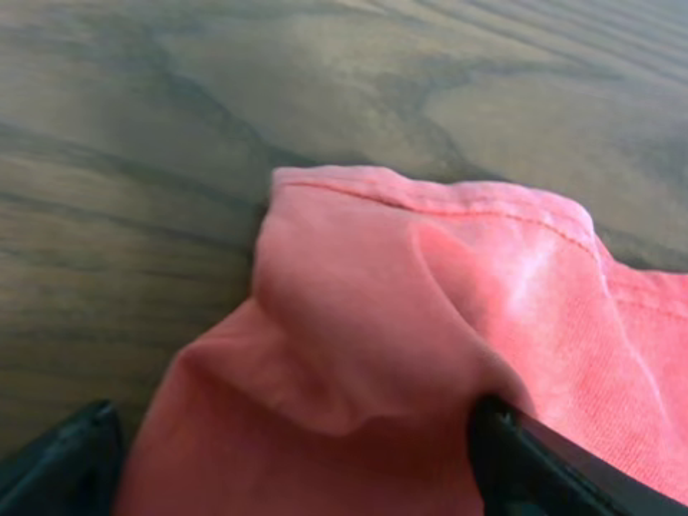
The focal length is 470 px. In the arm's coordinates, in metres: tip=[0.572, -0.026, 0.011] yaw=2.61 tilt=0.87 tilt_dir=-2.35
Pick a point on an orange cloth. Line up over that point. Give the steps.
Orange cloth: pixel (380, 270)
Going straight down, the gripper lands at: (279, 424)
Offset right in the image ≈ 0.022 m
Offset up in the image ≈ 0.036 m
Image right, in the arm's axes = (cos(yaw), sin(yaw)) = (cos(2.61), sin(2.61)) = (-0.862, 0.507)
Image up, in the arm's axes = (-sin(yaw), cos(yaw)) = (-0.507, -0.862)
Move = offset right × image right + offset up × image up = 0.022 × (-0.862, 0.507) + 0.036 × (-0.507, -0.862) = (-0.037, -0.020) m
New position = tip + move = (0.572, -0.026) + (-0.037, -0.020) = (0.535, -0.046) m
Length of the move = √((-0.037)² + (-0.020)²) = 0.042 m
Lined up before moving (within 0.02 m)? 0.042 ≥ 0.02, so no
